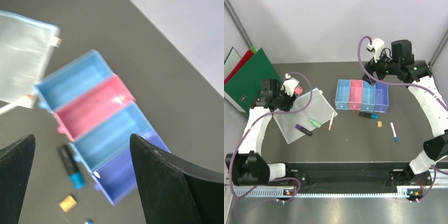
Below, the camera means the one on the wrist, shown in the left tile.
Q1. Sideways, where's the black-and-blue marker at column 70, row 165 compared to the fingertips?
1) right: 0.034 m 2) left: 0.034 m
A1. 2

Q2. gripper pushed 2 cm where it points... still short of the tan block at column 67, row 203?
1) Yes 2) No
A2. 1

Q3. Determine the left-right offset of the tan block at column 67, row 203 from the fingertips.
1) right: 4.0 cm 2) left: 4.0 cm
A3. 2

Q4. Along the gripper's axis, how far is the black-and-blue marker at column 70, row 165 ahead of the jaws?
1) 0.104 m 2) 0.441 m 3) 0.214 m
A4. 1

